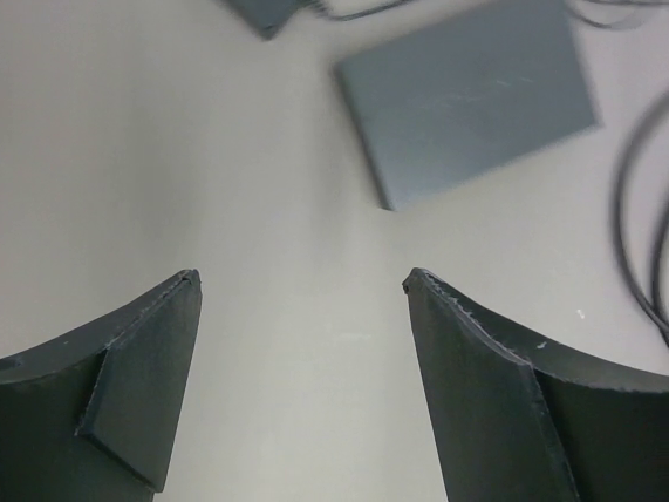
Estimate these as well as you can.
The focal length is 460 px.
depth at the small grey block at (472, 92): 294 mm.
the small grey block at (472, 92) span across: 99 mm.
